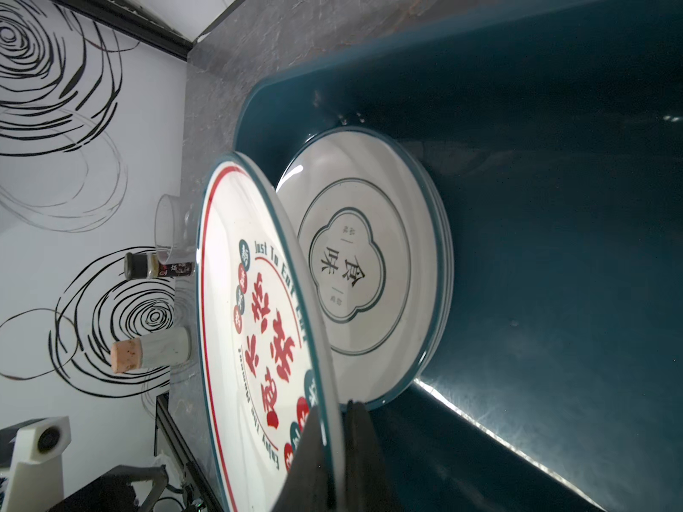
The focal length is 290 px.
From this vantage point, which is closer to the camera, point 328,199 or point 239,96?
point 328,199

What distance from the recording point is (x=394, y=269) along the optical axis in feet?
0.631

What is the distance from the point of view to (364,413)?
0.282 feet

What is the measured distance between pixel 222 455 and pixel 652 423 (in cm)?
24.4

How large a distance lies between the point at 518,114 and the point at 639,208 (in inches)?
2.83

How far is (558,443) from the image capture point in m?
0.155

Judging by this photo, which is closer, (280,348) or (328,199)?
(280,348)

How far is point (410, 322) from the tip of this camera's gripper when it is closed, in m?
0.095

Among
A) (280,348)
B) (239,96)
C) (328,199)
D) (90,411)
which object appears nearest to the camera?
(280,348)

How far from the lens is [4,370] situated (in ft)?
1.611

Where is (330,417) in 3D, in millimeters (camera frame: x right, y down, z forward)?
(-3, 37, 70)

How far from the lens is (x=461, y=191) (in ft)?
0.626

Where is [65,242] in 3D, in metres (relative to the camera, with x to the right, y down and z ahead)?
(-0.517, -0.024, 0.523)

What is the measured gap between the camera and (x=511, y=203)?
0.559ft

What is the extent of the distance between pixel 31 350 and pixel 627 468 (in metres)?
0.800

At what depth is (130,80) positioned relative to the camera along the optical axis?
1.826 feet

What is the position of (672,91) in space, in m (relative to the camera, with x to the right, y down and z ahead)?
(0.140, -0.065, 0.125)

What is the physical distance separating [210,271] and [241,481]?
0.442ft

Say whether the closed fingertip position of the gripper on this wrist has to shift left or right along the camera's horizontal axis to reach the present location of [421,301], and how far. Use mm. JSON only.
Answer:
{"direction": "right", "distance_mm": 50}

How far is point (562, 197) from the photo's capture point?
15.4 cm

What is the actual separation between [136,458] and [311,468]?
865mm

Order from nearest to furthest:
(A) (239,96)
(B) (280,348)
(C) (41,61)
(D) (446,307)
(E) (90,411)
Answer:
(B) (280,348) < (D) (446,307) < (A) (239,96) < (C) (41,61) < (E) (90,411)

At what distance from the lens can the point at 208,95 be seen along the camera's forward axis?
0.493 m

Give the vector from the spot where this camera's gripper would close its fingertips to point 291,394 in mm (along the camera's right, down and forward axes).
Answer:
(-20, 9, 35)

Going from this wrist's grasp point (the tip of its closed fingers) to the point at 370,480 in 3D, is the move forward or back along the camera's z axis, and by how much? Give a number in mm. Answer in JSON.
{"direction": "back", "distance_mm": 32}

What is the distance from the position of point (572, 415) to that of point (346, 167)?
0.194 metres

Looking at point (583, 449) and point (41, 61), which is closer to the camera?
point (583, 449)
